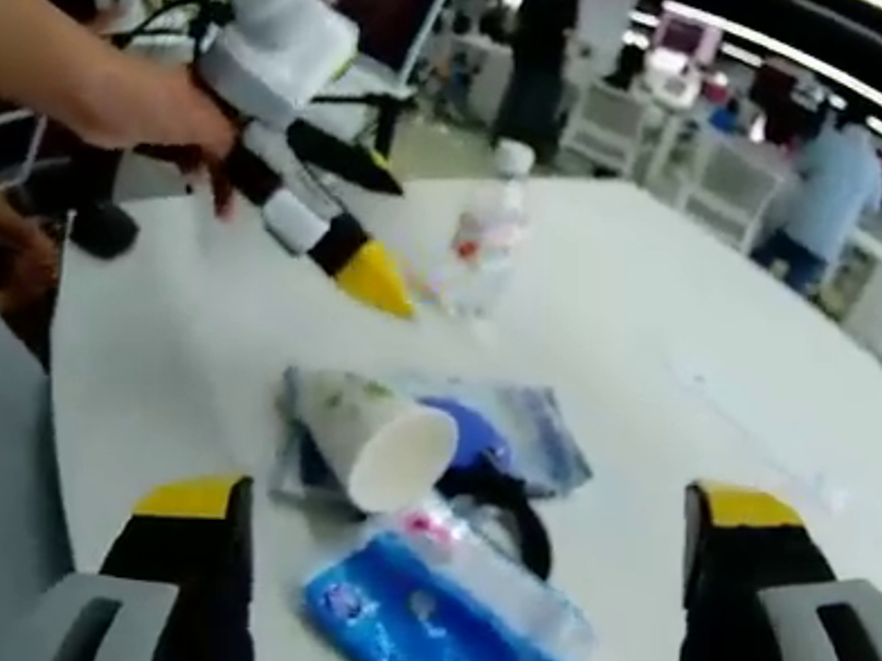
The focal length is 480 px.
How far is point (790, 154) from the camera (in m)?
2.271
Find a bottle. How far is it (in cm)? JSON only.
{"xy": [491, 232], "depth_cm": 42.6}
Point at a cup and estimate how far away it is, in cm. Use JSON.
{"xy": [385, 446], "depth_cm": 24.1}
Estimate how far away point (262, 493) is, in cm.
26.1
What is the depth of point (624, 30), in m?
4.958
